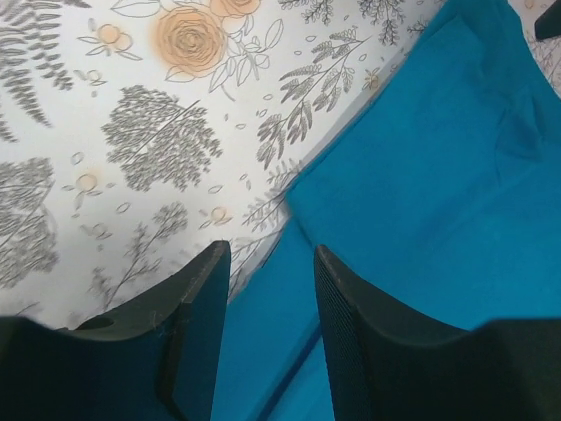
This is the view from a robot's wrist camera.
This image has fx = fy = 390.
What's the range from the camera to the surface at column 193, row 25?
The range from the camera to the surface at column 193, row 25 is 22 cm.
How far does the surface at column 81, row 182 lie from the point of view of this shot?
The z-distance from the camera to the surface at column 81, row 182 is 20 cm.
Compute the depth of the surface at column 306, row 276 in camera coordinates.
In camera coordinates, the surface at column 306, row 276 has a depth of 24 cm.
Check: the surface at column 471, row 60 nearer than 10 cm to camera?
no
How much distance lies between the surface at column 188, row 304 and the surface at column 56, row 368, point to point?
From the surface at column 188, row 304 to the surface at column 56, row 368 it is 5 cm.
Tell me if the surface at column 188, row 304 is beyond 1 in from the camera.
yes
